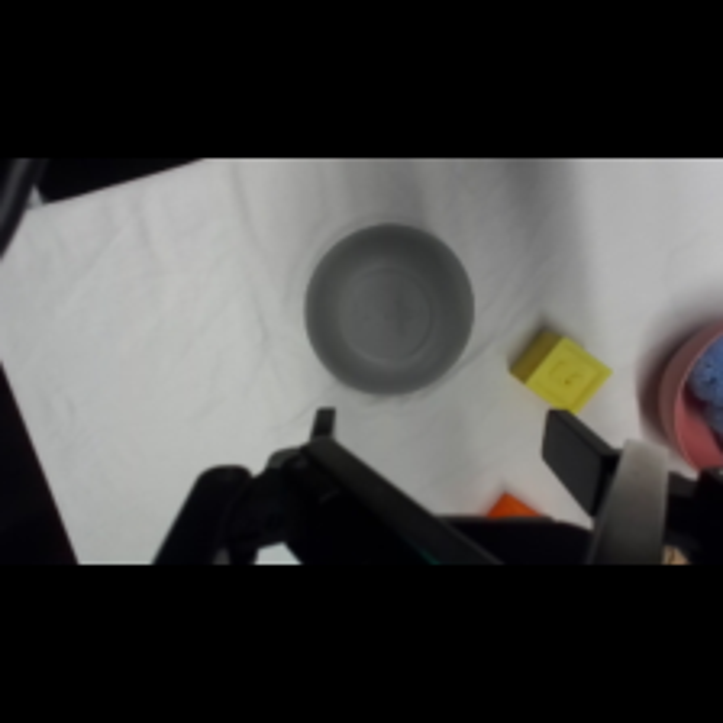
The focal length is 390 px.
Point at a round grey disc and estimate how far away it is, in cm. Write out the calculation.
Pixel: (388, 308)
Opposite edges: (330, 368), (449, 249)
Span in pixels = sqrt((449 - 330)^2 + (368 - 249)^2) = 168 px
Actual span ≈ 16.2 cm
Depth = focal length * actual span / span in pixels = 390 * 16.2 / 168 = 37.6 cm
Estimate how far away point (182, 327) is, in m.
0.425
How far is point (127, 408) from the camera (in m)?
0.447
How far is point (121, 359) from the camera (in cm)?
43.7
